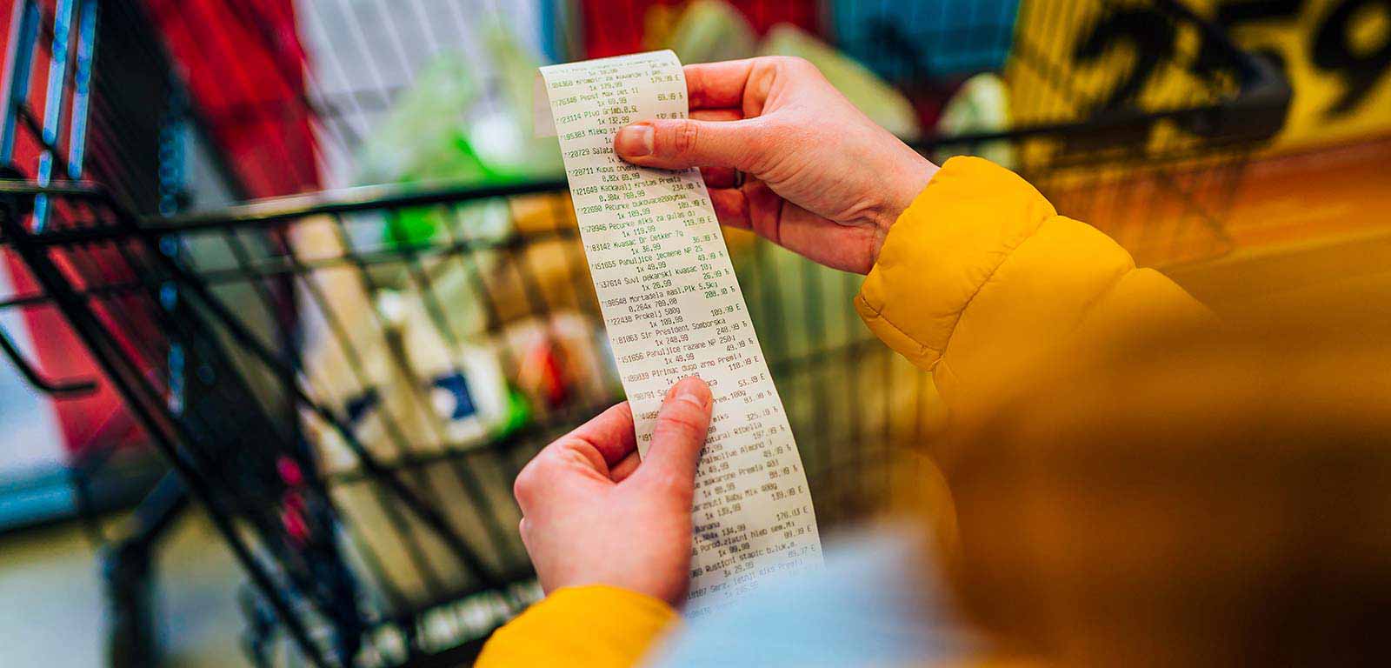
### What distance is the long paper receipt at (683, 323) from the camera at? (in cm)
Close to 43.2 cm.

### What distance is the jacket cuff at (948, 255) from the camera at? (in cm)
Close to 44.2 cm.

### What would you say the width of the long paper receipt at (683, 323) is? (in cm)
6.7 cm, roughly.

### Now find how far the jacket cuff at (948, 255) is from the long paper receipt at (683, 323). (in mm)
About 138 mm.

